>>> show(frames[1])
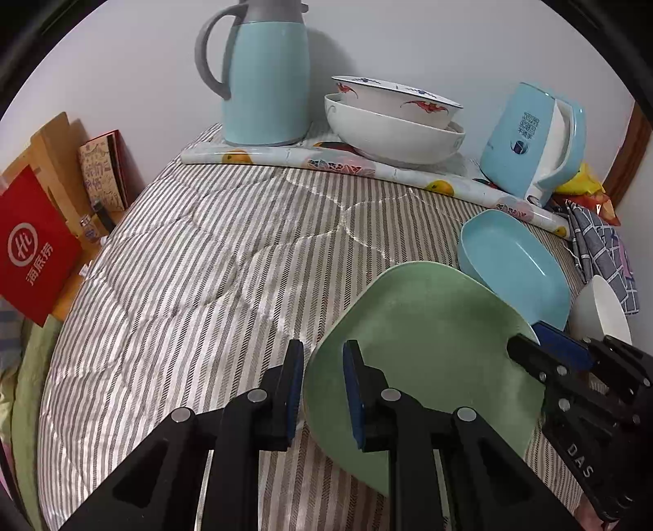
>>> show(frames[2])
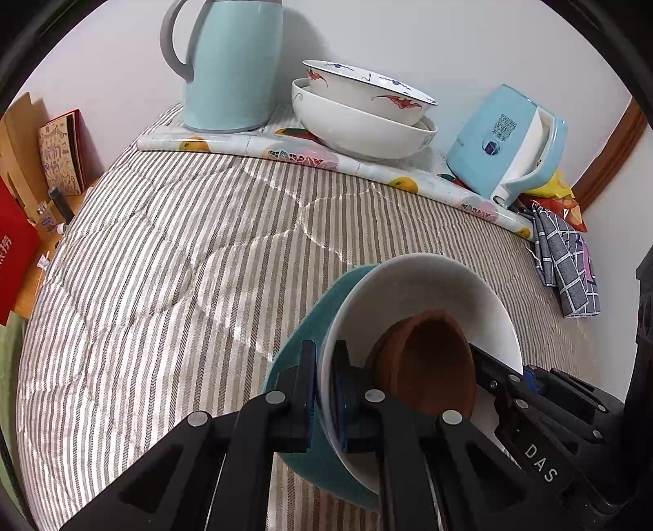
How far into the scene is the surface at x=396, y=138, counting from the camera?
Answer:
The surface at x=396, y=138 is at a depth of 9 inches.
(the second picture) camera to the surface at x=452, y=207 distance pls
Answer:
The camera is separated from the surface at x=452, y=207 by 12 inches.
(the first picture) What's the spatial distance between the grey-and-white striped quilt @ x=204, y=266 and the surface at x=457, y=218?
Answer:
The distance from the grey-and-white striped quilt @ x=204, y=266 to the surface at x=457, y=218 is 10 inches.
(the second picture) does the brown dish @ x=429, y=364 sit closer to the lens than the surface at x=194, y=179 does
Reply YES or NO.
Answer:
YES.
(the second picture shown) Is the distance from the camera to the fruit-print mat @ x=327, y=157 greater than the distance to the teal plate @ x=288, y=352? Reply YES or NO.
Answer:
YES.
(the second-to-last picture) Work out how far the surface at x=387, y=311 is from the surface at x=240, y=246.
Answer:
Taking depth into account, the surface at x=387, y=311 and the surface at x=240, y=246 are 5 inches apart.
